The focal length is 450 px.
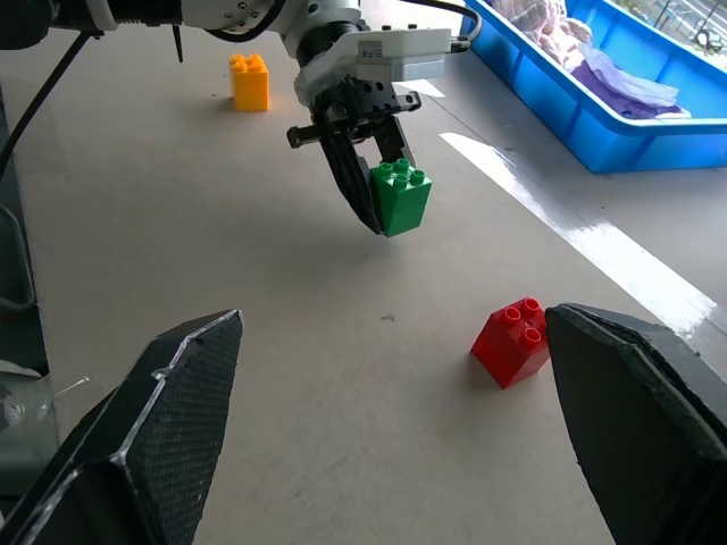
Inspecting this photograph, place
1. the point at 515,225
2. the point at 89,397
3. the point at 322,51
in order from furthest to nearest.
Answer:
1. the point at 515,225
2. the point at 322,51
3. the point at 89,397

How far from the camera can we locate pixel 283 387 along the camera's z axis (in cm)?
23.5

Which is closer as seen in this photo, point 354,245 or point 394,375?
point 394,375

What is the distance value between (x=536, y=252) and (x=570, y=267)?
27 millimetres

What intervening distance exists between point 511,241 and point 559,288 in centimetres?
5.2

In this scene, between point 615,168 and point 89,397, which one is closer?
point 89,397

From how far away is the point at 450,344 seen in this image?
26.9 centimetres

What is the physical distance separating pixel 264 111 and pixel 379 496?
0.343 metres

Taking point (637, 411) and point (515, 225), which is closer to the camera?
point (637, 411)

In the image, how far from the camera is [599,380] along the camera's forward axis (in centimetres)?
7.6

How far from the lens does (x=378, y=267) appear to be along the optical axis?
303 mm

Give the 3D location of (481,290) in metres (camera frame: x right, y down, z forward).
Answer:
(0.085, 0.011, 0.305)

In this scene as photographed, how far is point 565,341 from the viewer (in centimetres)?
9.1

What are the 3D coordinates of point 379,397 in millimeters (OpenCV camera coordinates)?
(13, 66, 238)

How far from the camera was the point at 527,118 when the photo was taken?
0.496 meters

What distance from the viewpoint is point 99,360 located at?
22.8cm

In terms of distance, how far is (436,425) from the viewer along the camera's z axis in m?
0.233

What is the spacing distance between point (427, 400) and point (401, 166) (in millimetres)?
150

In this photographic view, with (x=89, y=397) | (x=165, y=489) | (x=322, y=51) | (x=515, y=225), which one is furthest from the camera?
(x=515, y=225)

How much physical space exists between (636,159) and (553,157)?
0.250ft

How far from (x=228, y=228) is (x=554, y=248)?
0.810 feet

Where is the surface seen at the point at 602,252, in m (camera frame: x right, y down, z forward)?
(0.198, -0.017, 0.357)

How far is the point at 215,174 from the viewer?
0.344 m
